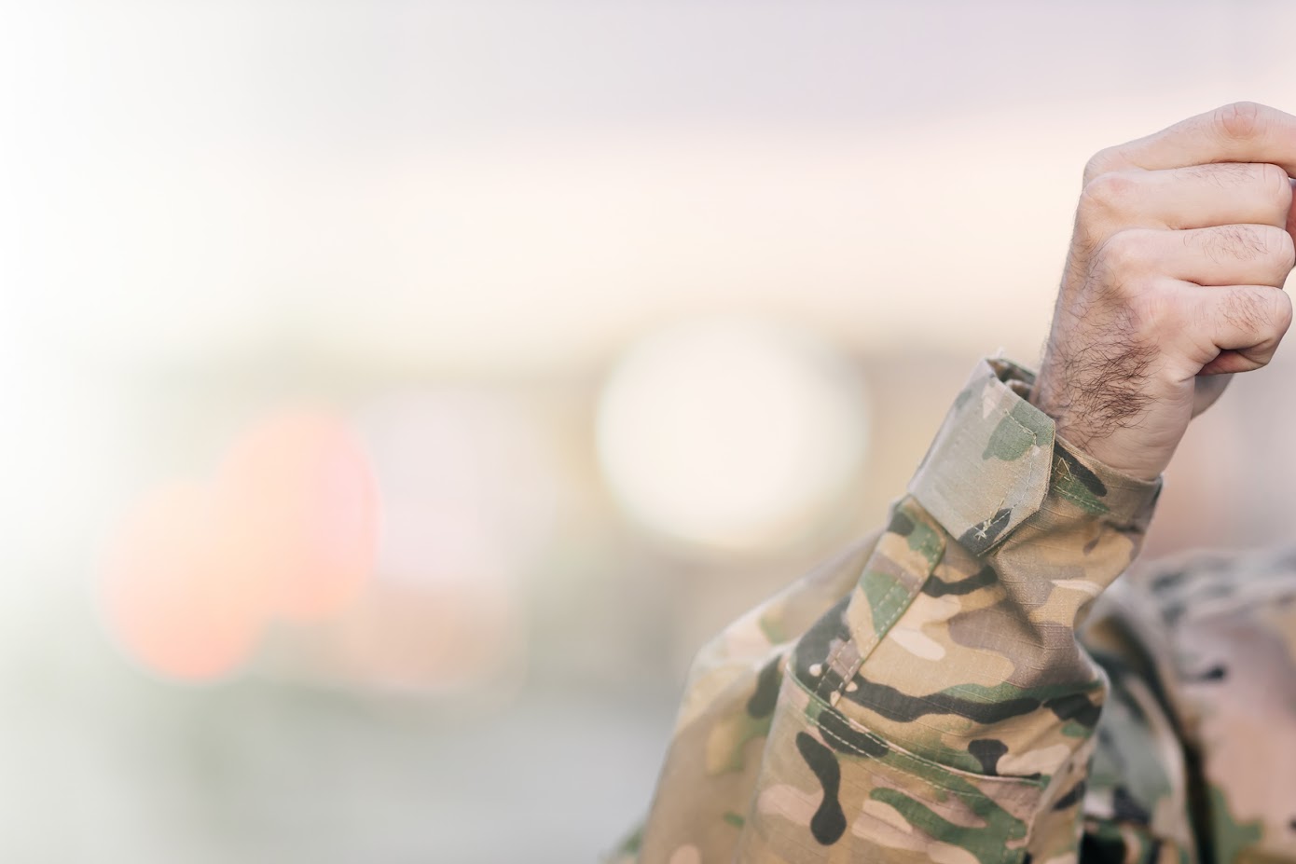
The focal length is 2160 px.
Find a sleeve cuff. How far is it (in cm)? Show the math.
Pixel: (1013, 464)
Edges: (932, 440), (1153, 506)
Span in pixels = sqrt((1153 - 932)^2 + (506 - 440)^2) = 231 px
Real span ≈ 6.7 cm
Distance = focal length * real span / span in pixels = 2160 * 6.7 / 231 = 62.6 cm
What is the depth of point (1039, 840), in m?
0.653
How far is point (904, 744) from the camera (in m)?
0.625
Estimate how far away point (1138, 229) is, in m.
0.584
